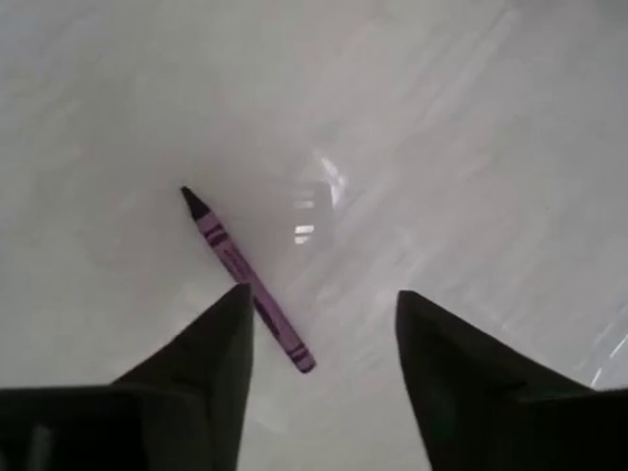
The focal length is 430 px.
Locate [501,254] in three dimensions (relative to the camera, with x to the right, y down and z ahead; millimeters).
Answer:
(84, 9, 195)

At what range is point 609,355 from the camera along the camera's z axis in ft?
0.742

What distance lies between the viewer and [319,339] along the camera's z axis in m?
0.174

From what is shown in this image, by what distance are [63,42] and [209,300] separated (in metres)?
0.099

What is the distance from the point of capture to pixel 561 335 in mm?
213

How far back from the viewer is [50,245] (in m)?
0.137

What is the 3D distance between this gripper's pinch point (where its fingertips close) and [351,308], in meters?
0.067

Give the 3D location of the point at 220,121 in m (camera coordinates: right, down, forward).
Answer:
(-0.033, -0.041, 0.148)

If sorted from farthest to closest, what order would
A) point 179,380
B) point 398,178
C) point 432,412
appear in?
point 398,178 → point 432,412 → point 179,380

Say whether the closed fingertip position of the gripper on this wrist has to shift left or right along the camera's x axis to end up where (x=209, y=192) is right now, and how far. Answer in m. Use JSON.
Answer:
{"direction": "left", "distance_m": 0.041}

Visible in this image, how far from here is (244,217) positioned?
0.511 feet

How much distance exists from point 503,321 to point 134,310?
0.161 metres

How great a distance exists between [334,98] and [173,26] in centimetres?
6.2

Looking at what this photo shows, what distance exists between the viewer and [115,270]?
0.144 metres

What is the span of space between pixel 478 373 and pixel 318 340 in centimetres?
11.0

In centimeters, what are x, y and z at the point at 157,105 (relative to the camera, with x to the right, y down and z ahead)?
(-5.4, -4.4, 14.1)

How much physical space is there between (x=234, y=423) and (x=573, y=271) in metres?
0.192

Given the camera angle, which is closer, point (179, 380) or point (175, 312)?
point (179, 380)

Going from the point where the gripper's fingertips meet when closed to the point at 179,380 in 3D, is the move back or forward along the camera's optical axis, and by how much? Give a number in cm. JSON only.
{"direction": "back", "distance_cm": 5.1}

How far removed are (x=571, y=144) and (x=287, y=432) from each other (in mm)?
179

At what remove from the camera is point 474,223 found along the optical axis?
0.619ft

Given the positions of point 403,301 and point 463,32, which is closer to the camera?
point 403,301

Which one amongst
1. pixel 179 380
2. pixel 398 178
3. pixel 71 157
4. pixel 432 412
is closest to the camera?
pixel 179 380

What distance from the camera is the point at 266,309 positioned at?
0.543ft

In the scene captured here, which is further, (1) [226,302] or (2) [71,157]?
(2) [71,157]

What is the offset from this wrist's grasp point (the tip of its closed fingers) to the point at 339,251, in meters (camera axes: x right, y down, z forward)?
(0.007, -0.012, 0.060)

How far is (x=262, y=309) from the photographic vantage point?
0.542ft
